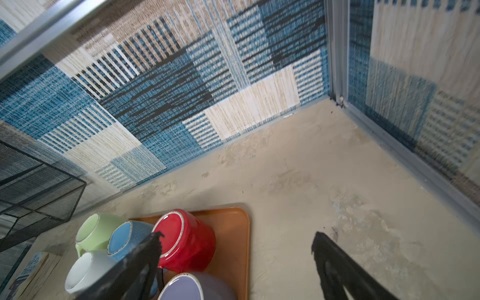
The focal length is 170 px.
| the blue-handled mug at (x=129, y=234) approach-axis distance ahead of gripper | 13.4 centimetres |
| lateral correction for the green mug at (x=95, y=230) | left |
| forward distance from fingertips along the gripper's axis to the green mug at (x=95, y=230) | 17.2 centimetres |
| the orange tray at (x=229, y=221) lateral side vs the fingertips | left |
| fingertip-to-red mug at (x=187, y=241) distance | 20.7 centimetres |
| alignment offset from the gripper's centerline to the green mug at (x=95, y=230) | left 28.0 centimetres, then down 20.3 centimetres |
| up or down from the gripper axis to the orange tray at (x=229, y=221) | down |
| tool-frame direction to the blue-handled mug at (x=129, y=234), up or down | down |
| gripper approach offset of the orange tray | 18.1 centimetres |
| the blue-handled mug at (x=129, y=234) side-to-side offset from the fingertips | left 18.1 centimetres |
